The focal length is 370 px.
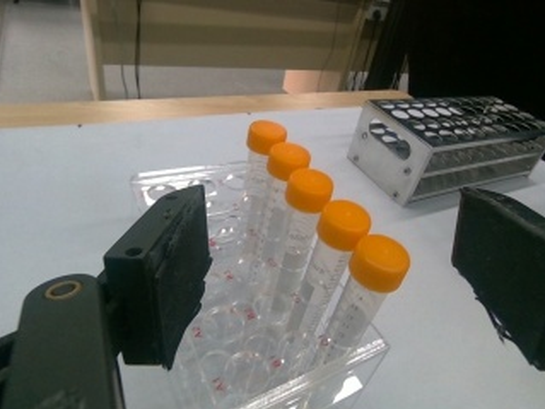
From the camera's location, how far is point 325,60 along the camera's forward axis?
5.884 ft

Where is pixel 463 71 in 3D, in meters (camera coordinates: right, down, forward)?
(0.680, -0.474, 1.275)

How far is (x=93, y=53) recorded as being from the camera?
144.9cm

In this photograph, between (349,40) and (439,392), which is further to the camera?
(349,40)

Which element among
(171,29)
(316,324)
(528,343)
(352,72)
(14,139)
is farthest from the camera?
(352,72)

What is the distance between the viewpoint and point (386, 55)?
1.485 metres

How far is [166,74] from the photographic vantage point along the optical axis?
2.357 metres

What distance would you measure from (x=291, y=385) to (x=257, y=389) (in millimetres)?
18

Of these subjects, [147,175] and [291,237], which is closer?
[291,237]

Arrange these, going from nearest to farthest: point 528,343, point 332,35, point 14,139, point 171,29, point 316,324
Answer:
point 528,343 → point 316,324 → point 14,139 → point 171,29 → point 332,35

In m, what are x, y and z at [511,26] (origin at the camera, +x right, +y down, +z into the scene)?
(0.733, -0.545, 1.088)

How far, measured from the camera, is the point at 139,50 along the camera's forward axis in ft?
4.647

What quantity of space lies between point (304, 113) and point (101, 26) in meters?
1.183

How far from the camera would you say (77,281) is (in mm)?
66

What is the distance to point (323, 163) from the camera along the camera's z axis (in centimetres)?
42.5

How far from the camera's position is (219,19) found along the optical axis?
1.513 metres

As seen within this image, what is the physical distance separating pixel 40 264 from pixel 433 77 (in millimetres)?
1496

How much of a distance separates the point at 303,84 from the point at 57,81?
53.05 inches

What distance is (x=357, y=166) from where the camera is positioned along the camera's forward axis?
428mm

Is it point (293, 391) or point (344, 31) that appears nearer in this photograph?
point (293, 391)

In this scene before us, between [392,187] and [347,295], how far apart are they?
26.5 cm

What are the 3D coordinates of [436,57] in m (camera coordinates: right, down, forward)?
(0.627, -0.562, 1.378)

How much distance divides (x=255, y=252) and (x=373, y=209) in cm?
19.9
